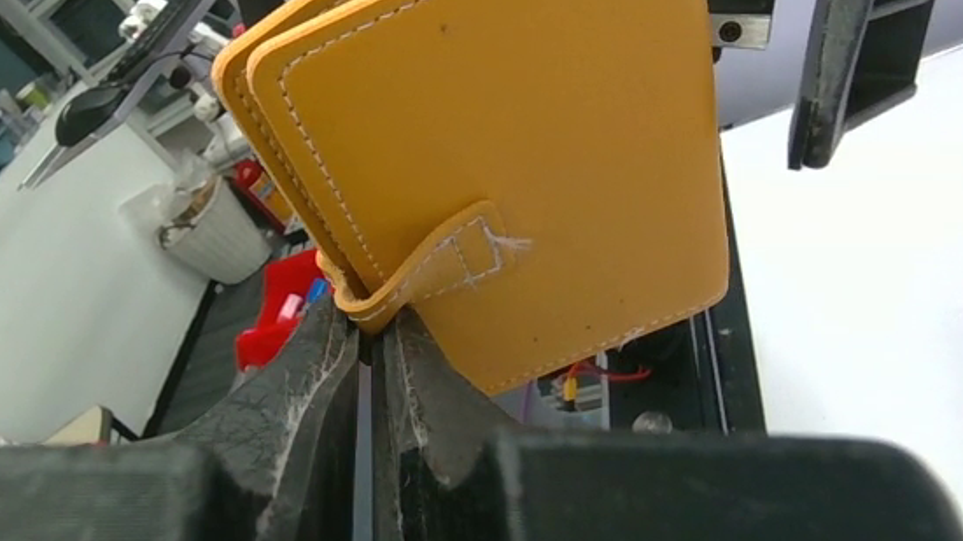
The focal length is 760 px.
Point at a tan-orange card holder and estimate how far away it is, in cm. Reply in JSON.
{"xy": [471, 100], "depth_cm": 11.7}
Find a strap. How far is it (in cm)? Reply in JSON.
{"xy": [466, 249], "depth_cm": 13.1}
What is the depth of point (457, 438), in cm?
7.7
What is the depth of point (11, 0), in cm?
271.5
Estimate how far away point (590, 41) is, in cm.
11.4
